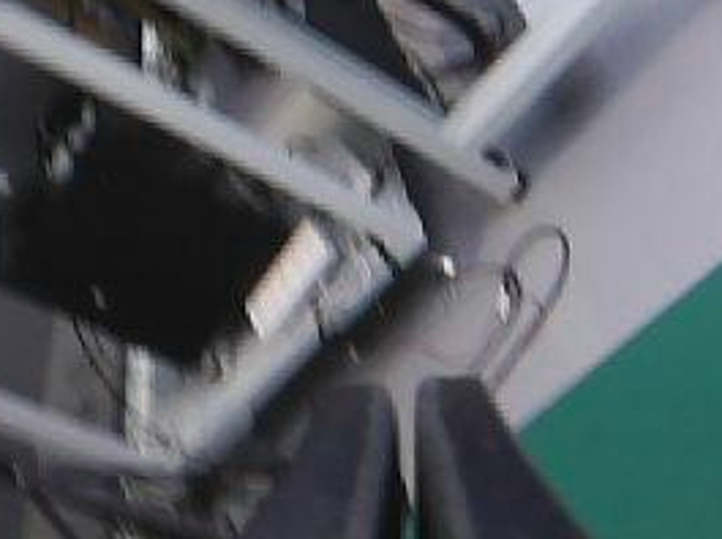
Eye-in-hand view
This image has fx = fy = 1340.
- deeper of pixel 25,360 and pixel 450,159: pixel 25,360
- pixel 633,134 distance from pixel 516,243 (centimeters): 31
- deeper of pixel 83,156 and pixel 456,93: pixel 456,93
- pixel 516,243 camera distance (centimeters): 263
